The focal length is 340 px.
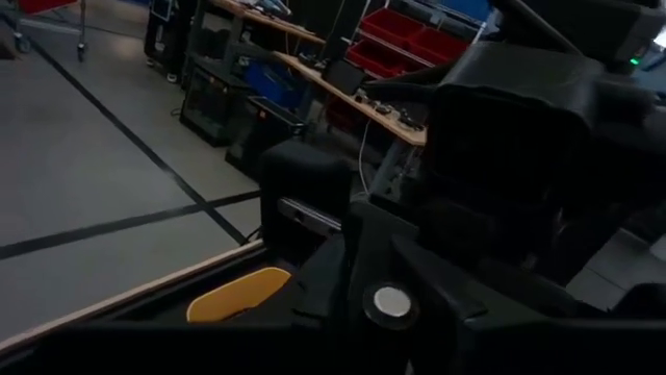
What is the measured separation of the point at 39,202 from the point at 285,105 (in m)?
2.07

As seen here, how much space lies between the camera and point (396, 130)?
240.5cm

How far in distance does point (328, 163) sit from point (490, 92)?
0.228 feet

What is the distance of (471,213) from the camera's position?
0.13 m

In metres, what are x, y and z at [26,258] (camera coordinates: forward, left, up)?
(1.317, 1.218, -0.270)

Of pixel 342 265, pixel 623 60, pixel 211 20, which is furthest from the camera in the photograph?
pixel 211 20

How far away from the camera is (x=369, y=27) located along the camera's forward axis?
3.47m

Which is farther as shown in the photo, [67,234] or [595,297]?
[595,297]

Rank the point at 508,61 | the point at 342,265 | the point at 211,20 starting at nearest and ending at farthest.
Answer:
the point at 342,265 < the point at 508,61 < the point at 211,20

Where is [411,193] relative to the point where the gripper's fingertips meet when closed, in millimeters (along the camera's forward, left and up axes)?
(31, -22, 18)

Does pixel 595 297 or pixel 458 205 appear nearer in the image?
pixel 458 205

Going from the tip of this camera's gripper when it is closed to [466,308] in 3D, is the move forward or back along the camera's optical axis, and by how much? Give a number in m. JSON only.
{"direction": "back", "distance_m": 0.049}

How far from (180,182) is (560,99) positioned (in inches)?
90.49

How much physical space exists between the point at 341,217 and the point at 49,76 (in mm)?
3454

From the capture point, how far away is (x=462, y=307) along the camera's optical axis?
0.06 metres

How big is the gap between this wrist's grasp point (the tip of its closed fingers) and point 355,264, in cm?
1.1

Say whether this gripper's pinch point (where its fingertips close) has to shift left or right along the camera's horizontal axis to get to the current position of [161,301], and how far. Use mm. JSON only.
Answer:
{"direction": "left", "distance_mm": 220}

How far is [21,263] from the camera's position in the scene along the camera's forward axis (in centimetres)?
129.5

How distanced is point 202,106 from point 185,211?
1.20 m

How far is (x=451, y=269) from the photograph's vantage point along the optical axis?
7.8cm

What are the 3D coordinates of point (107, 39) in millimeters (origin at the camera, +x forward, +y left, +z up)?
(3821, 2606, 1734)

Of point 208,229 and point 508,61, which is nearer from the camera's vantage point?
point 508,61

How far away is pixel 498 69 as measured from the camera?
112mm

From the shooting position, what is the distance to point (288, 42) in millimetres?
3573

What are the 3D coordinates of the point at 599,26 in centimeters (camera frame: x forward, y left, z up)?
(13.5, -10.7, 6.6)

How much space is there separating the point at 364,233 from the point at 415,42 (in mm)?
3606

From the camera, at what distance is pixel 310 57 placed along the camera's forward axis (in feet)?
10.93
